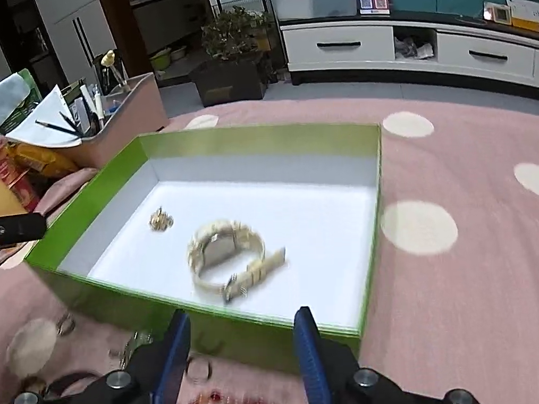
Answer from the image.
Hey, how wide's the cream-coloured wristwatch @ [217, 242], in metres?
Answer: 0.064 metres.
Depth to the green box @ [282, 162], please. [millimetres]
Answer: 329 millimetres.
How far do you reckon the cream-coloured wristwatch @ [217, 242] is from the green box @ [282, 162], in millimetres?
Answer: 117 millimetres.
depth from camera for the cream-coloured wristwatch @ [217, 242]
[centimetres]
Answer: 26.7 centimetres.
